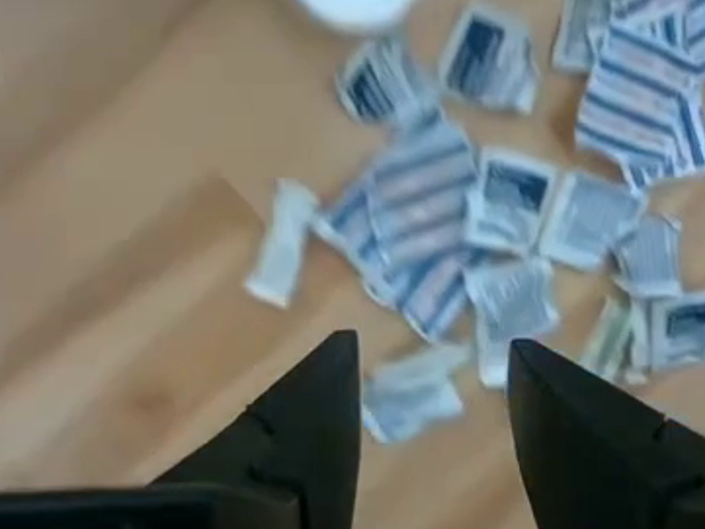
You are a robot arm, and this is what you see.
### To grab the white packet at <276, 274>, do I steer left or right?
left

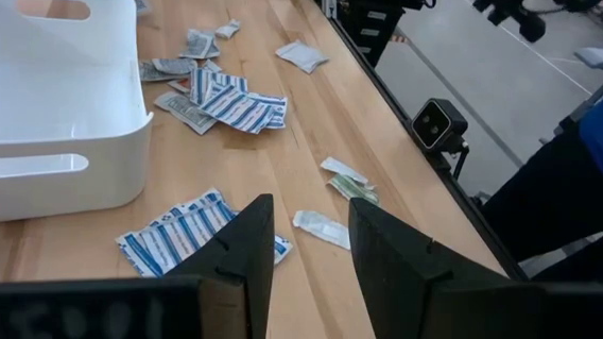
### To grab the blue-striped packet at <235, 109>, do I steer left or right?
left

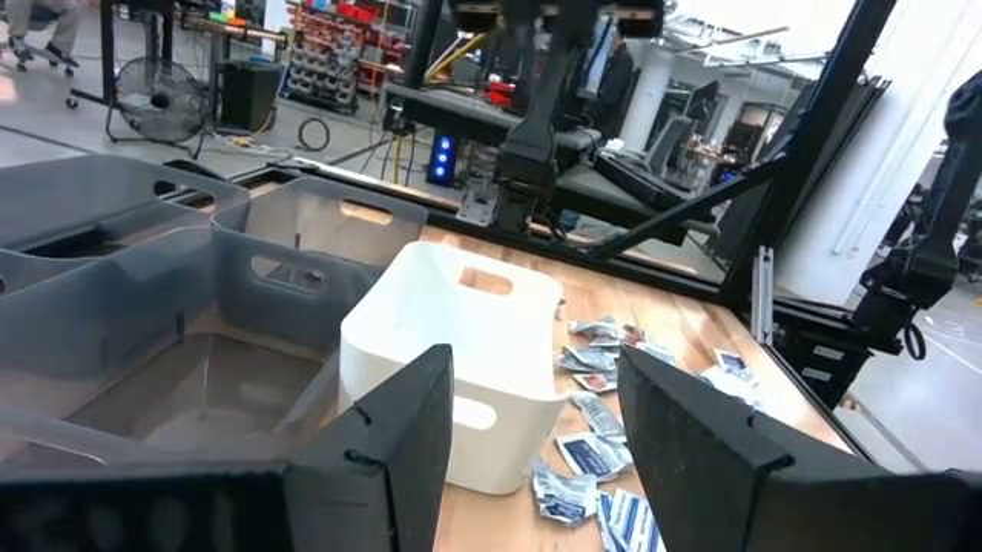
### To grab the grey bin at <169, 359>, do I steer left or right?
left

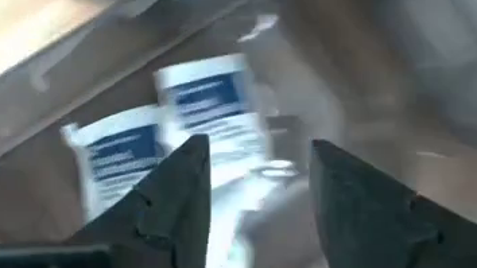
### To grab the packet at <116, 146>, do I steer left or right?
left

